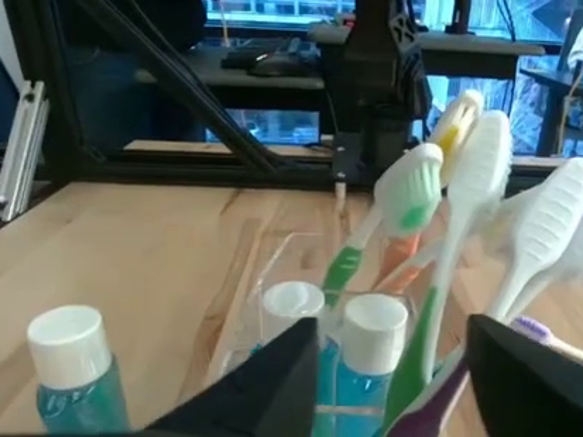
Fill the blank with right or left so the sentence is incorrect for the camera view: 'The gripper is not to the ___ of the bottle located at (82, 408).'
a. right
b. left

a

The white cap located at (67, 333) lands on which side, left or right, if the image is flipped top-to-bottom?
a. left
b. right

a

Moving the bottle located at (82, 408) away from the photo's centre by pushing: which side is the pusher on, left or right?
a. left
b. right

b

